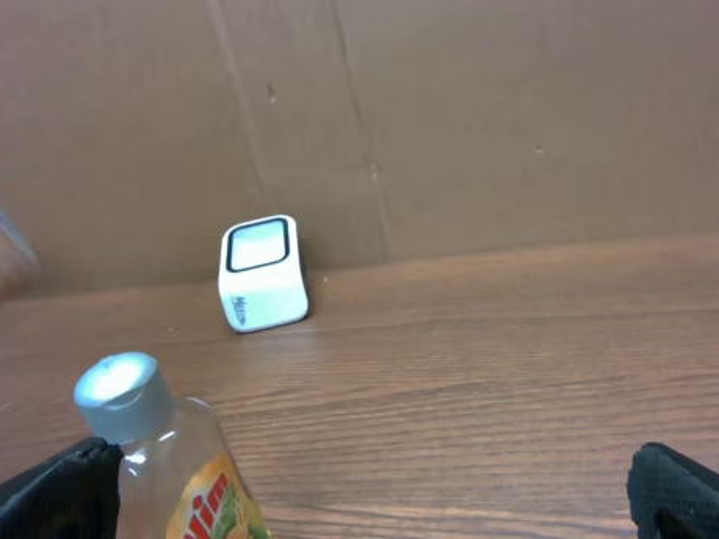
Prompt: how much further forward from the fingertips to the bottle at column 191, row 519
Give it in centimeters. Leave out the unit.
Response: 7.5

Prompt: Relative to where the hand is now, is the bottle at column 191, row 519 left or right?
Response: left

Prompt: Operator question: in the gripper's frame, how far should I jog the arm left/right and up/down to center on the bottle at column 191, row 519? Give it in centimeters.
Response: 8.1 left, then 10.4 down

